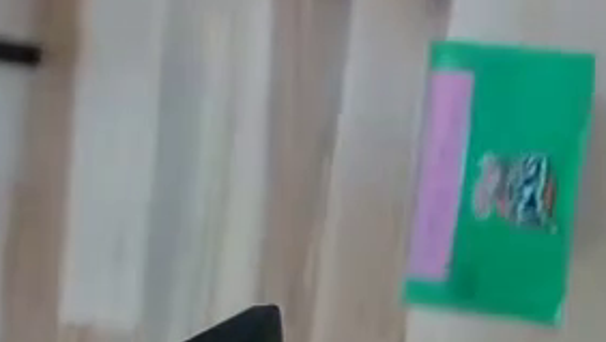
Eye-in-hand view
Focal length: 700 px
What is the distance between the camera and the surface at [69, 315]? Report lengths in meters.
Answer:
0.370 meters
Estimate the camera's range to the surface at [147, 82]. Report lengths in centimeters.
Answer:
34.8 centimeters
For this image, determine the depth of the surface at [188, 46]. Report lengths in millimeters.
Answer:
340 millimeters
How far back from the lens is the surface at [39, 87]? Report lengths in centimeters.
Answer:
36.9 centimeters
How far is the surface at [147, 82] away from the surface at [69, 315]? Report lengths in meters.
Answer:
0.124 meters
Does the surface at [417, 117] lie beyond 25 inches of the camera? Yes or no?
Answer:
no
